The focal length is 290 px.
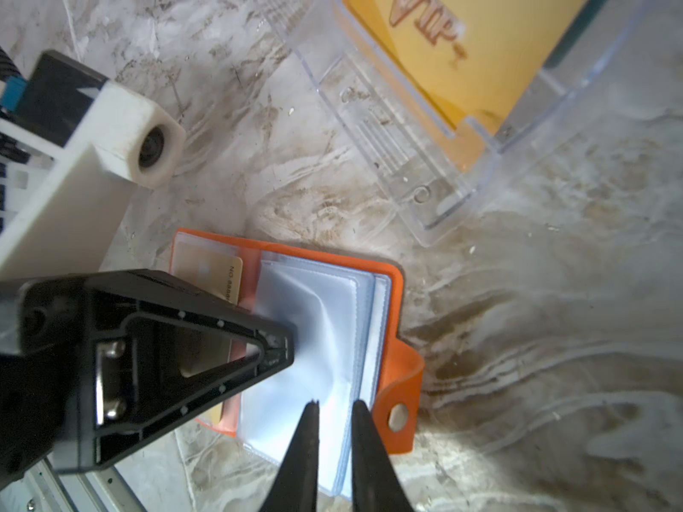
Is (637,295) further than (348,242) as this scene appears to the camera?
No

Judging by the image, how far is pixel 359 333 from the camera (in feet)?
0.433

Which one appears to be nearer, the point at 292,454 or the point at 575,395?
the point at 292,454

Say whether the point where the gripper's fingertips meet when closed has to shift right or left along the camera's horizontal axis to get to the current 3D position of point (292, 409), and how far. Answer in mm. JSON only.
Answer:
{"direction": "left", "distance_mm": 22}

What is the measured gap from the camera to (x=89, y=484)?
22.8 centimetres

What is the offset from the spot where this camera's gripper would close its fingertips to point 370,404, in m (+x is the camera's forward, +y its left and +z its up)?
(0.033, -0.016, -0.012)

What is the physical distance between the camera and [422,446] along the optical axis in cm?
12.3

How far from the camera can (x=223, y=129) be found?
18.0 centimetres

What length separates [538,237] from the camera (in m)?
0.109

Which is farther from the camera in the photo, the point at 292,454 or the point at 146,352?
the point at 146,352

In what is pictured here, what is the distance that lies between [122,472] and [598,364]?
29.7 cm

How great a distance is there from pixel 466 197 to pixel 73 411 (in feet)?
0.547

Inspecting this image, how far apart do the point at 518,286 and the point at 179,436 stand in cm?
21.4

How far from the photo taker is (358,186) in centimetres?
14.0

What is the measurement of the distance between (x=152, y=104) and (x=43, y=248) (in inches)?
2.60

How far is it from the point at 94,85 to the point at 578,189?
0.182 meters

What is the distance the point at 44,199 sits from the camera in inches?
3.98

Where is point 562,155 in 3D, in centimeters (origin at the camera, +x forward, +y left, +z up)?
(10.6, -8.1, 3.5)

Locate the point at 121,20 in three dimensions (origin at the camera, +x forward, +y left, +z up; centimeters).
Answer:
(23.4, 18.3, 18.4)

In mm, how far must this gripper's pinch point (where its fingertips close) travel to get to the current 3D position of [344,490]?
64

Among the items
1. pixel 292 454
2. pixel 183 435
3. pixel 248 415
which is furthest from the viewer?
pixel 183 435

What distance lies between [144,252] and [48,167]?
10.0 cm

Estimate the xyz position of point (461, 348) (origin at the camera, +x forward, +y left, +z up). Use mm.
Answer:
(119, -49, -35)

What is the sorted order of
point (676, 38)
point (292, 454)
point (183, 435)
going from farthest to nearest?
point (183, 435) > point (676, 38) > point (292, 454)

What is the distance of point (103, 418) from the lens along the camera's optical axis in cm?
10.3

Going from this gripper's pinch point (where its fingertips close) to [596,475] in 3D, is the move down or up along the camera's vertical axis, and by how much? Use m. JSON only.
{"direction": "down", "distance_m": 0.020}

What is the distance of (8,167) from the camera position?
11.5cm
